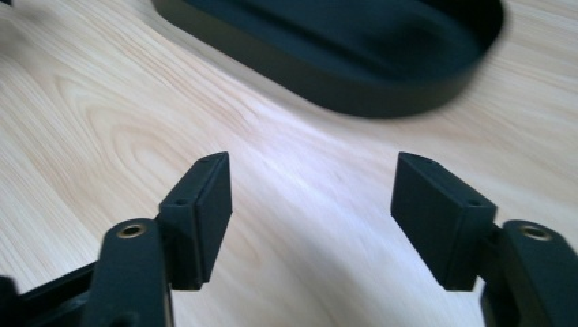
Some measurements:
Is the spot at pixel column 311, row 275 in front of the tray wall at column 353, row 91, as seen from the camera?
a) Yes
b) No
a) Yes
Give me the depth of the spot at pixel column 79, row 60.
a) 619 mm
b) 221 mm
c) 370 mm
b) 221 mm
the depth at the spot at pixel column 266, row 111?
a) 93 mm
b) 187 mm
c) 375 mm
b) 187 mm
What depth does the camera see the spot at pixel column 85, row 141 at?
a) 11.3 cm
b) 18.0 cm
b) 18.0 cm
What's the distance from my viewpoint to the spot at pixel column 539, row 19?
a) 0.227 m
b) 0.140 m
a) 0.227 m
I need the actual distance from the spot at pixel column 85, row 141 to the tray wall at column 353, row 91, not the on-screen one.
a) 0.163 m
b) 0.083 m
a) 0.163 m
